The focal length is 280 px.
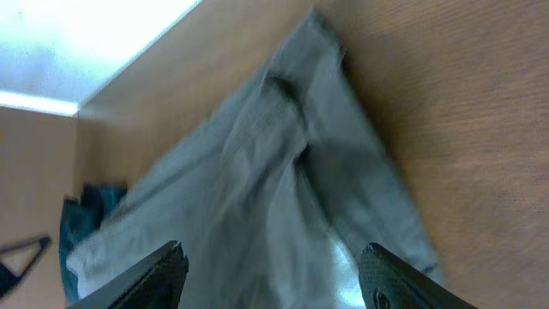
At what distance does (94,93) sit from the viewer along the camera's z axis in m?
0.75

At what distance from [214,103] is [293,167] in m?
0.16

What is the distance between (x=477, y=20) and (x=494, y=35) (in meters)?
0.01

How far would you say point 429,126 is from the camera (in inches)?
6.50

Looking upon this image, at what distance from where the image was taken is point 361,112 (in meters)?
0.20

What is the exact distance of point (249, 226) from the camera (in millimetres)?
240

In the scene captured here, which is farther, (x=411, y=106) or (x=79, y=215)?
(x=79, y=215)

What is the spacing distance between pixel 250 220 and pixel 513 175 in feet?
0.59

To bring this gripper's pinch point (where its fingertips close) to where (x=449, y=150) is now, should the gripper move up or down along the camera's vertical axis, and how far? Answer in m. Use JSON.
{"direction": "up", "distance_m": 0.036}

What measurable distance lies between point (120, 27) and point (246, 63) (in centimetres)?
29.1

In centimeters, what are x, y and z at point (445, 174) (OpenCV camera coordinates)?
(9.9, 1.2, 15.7)

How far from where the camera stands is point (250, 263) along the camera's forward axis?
0.23 meters

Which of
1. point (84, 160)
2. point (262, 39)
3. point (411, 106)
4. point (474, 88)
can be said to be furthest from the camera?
point (84, 160)

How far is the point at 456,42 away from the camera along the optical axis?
0.16 meters

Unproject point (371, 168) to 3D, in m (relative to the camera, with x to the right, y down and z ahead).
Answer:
(0.064, 0.010, 0.178)

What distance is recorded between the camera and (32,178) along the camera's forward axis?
786mm

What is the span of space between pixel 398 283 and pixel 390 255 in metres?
0.01

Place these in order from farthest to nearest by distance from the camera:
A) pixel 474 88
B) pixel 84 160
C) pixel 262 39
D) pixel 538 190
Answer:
pixel 84 160 → pixel 262 39 → pixel 474 88 → pixel 538 190

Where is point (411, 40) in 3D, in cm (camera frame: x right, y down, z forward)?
(8.9, -7.2, 17.6)

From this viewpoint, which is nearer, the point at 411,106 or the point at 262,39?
the point at 411,106

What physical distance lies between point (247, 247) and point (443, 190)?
0.15 meters

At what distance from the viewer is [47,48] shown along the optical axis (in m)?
0.51

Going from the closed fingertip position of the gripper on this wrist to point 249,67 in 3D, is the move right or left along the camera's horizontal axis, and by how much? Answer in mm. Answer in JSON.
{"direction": "left", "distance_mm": 23}

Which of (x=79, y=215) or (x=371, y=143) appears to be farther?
(x=79, y=215)

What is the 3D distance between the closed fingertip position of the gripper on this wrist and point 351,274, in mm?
103

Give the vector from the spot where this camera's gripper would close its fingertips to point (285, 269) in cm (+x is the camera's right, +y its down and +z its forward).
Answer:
(1.0, 5.1, 11.0)

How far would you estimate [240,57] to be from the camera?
0.985 ft
